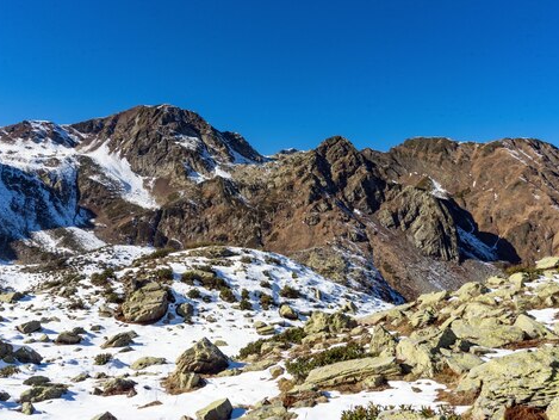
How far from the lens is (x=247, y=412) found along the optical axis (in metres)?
12.2

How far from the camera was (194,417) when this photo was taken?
40.1ft

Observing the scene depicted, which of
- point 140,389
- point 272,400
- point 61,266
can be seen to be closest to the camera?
point 272,400

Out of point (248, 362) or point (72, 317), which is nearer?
point (248, 362)

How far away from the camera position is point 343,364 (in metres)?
13.8

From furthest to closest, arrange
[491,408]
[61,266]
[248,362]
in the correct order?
[61,266] > [248,362] > [491,408]

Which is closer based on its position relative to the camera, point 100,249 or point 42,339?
point 42,339

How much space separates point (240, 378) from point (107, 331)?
13.6m

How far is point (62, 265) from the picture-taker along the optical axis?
45.7m

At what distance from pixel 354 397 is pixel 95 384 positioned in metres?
11.1

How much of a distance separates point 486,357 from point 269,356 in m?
10.0

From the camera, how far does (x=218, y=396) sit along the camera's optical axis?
550 inches

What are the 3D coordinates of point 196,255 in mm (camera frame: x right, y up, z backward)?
(-8820, -4897, -42189)

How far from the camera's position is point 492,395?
9270mm

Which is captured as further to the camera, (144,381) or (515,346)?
(144,381)

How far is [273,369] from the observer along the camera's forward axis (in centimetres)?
1648

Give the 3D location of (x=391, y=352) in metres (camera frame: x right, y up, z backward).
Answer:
(4.04, -5.15, -14.36)

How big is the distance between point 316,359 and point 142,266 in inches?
1041

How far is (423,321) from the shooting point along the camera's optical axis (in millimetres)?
20149

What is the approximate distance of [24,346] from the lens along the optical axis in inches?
787

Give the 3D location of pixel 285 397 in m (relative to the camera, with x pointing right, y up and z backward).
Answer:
(0.18, -5.77, -12.23)

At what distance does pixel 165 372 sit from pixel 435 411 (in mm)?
12841

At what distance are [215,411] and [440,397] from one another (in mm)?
6412
